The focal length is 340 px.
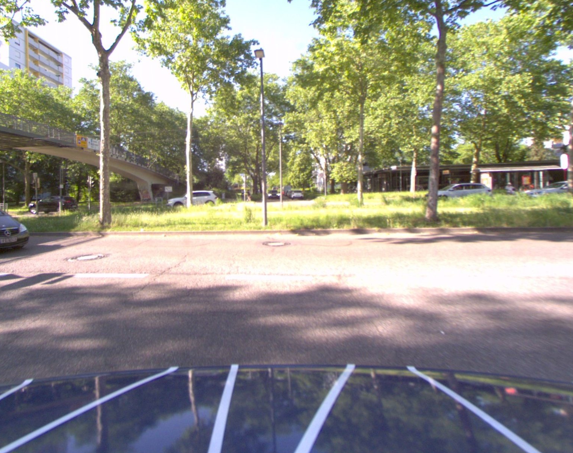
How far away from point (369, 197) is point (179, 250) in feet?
101

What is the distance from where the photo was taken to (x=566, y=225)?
38.4 feet

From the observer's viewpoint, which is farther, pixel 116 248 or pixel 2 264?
pixel 116 248

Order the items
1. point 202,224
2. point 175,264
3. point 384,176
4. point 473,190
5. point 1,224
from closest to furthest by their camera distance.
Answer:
point 175,264 → point 1,224 → point 202,224 → point 473,190 → point 384,176

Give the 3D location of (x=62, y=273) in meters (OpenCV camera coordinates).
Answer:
(-4.84, 1.03, 6.87)

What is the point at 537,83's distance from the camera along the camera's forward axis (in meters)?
34.6

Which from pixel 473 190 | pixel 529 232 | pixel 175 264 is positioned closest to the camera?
pixel 175 264

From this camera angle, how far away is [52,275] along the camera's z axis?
6.84m

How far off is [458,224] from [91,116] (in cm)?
4313

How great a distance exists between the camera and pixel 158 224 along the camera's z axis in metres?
13.2

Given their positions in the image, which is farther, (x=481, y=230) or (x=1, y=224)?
(x=481, y=230)

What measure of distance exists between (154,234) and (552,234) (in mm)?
12282

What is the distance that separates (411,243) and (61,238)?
39.4 ft

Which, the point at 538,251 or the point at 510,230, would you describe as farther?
the point at 510,230

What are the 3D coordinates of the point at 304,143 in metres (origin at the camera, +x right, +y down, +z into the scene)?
(2.15, -12.06, 49.51)

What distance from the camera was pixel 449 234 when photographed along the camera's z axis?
11.4m

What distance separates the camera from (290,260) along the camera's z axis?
27.0ft

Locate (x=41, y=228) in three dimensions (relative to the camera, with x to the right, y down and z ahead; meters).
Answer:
(-10.51, 0.14, 13.31)

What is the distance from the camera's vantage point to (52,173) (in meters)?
49.7

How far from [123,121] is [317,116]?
26603mm

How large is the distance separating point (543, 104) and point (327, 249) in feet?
111

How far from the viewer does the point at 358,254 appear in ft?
29.1

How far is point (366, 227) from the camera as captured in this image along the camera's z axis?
12.4 m
